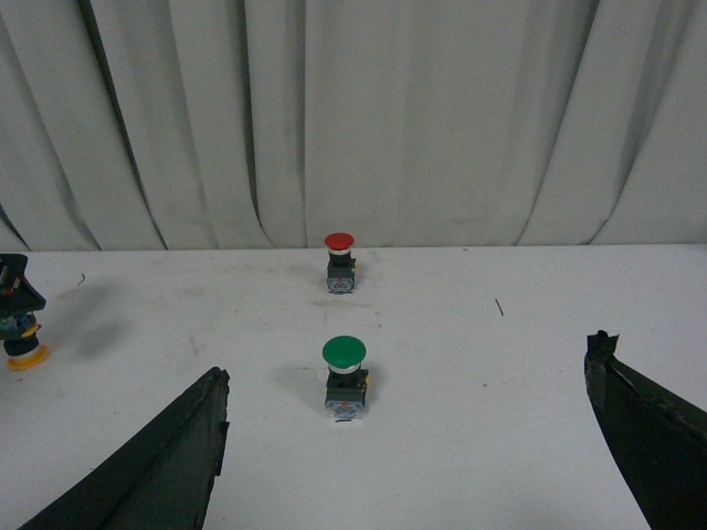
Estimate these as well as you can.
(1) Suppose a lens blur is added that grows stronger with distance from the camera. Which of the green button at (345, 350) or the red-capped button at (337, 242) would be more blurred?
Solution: the red-capped button
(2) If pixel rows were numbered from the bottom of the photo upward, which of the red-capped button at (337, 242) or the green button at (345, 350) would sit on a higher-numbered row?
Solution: the red-capped button
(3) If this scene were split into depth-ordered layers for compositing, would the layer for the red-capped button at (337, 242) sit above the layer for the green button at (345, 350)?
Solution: no
